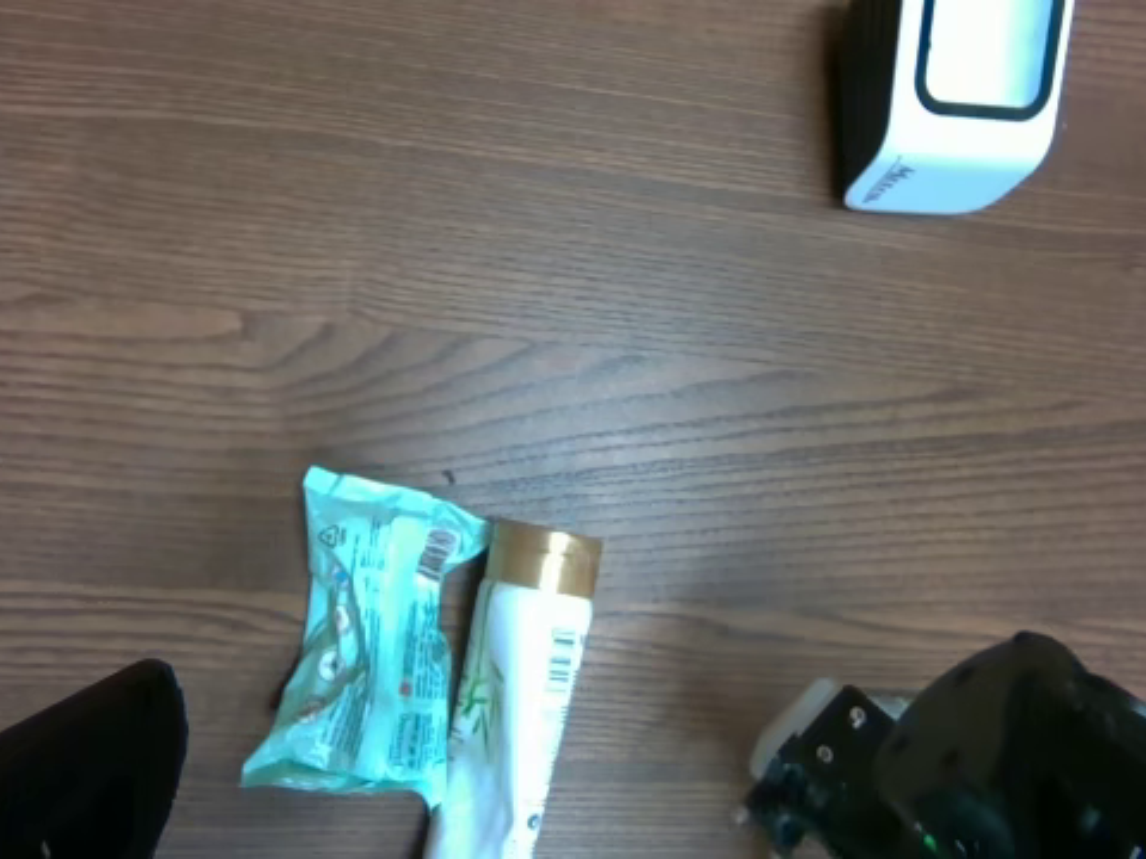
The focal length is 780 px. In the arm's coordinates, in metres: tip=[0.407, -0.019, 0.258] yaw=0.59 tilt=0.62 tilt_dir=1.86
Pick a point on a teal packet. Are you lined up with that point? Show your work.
Teal packet: at (376, 740)
Going straight down, the gripper lands at: (455, 584)
Offset right in the picture ≈ -0.031 m
Offset up in the picture ≈ -0.060 m
Picture right, in the arm's axes = (cos(yaw), sin(yaw)) = (cos(0.59), sin(0.59)) = (0.831, 0.556)
Picture up, in the arm's axes = (-sin(yaw), cos(yaw)) = (-0.556, 0.831)
Move = offset right × picture right + offset up × picture up = -0.031 × (0.831, 0.556) + (-0.060) × (-0.556, 0.831) = (0.008, -0.067) m
Goal = tip + move = (0.407, -0.019) + (0.008, -0.067) = (0.415, -0.086) m
Distance to move = √(0.008² + (-0.067)²) = 0.067 m
Lined up (within 0.02 m)? 0.067 ≥ 0.02, so no
